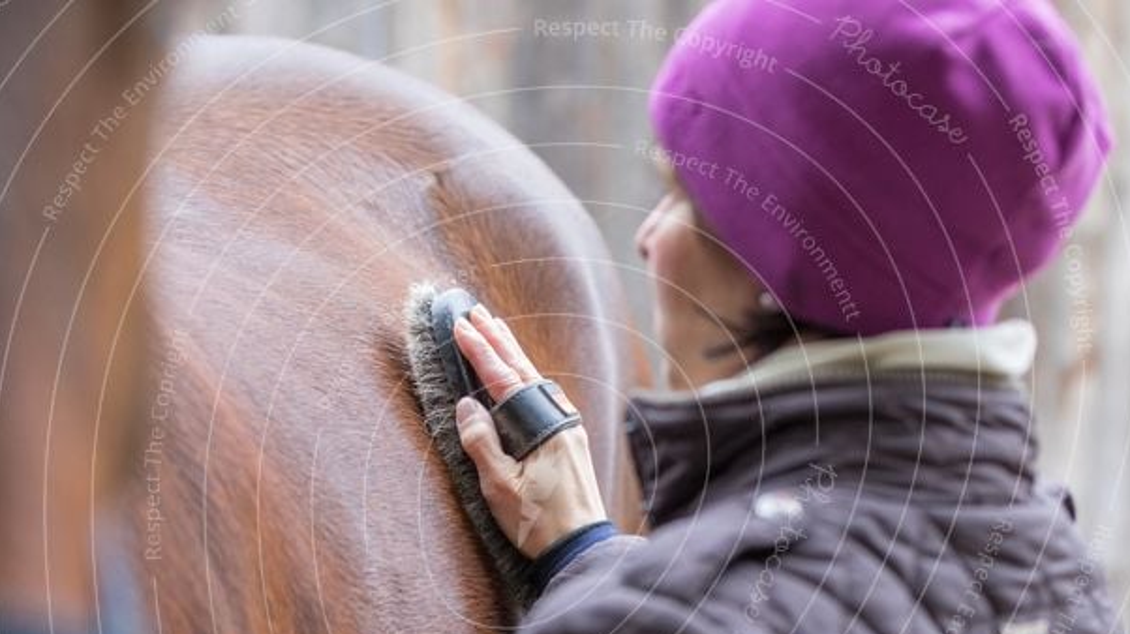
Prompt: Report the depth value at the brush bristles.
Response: 5.6 ft

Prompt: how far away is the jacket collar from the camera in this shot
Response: 5.1 ft

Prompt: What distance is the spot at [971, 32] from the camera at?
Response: 5.0 ft

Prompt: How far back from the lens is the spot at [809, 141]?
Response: 5.0 ft

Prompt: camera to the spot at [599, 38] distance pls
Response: 6.2 ft

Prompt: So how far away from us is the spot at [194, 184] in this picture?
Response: 6.1 ft

